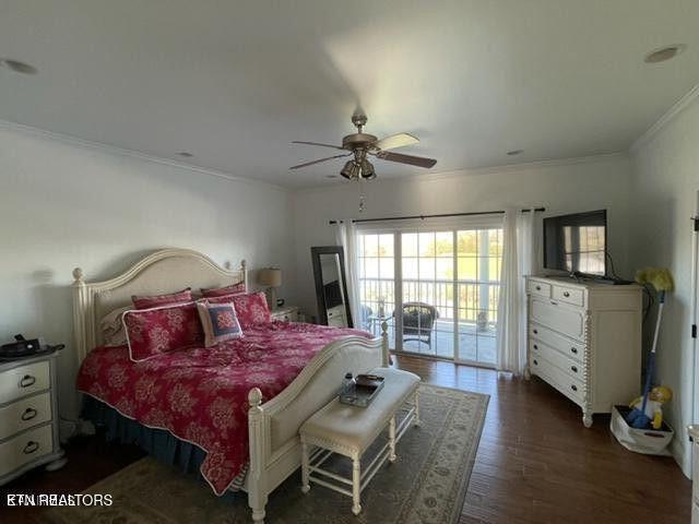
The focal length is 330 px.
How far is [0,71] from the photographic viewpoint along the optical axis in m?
1.78

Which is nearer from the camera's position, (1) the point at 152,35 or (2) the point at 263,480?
(1) the point at 152,35

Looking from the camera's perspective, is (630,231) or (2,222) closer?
(2,222)

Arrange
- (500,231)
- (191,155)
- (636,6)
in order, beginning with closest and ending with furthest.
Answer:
1. (636,6)
2. (191,155)
3. (500,231)

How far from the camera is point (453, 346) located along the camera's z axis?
4.54 m

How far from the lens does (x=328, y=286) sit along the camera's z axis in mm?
4801

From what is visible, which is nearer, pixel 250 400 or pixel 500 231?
pixel 250 400

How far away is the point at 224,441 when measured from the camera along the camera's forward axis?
1874mm

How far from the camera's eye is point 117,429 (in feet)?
8.59

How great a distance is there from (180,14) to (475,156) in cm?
303

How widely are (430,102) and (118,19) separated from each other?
171cm

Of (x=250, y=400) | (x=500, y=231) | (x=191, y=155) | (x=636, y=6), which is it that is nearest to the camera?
(x=636, y=6)

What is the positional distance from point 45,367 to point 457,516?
116 inches

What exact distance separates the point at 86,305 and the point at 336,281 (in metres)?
2.95

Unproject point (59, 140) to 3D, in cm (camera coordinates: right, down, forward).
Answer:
(-242, -102, 277)

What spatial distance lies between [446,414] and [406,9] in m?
3.10

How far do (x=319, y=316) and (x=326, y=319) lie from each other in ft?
0.39

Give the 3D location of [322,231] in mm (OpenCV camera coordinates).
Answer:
(-427, -479, 5297)

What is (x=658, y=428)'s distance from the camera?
2.50 m

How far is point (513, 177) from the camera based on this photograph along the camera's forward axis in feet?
13.2

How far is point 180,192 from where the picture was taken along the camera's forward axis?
373 cm

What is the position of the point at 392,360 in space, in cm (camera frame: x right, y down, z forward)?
(60, 136, 458)

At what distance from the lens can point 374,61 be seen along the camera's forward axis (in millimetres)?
1719
